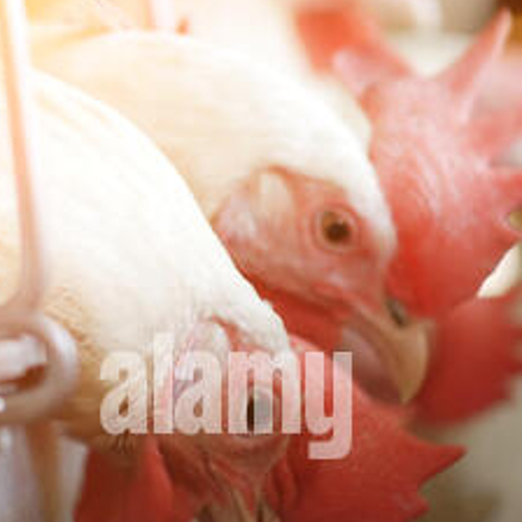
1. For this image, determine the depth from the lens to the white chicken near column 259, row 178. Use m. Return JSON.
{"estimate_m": 0.534}
